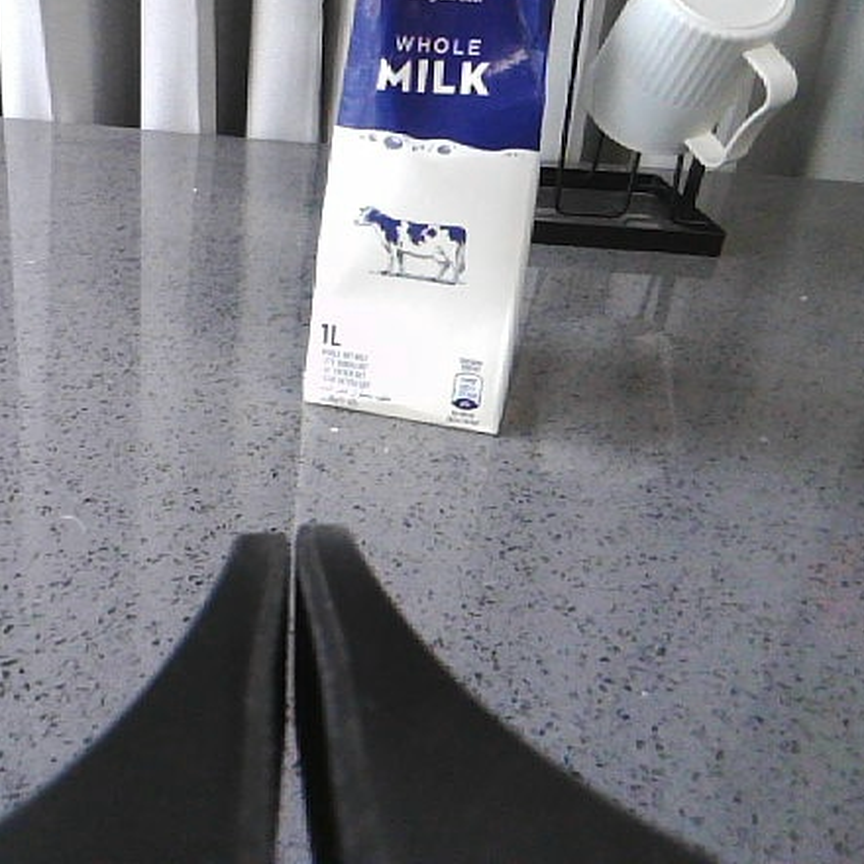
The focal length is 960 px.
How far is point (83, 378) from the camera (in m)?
0.380
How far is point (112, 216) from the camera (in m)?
0.559
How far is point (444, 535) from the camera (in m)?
0.303
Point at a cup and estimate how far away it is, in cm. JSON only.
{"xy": [711, 0], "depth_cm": 49.7}
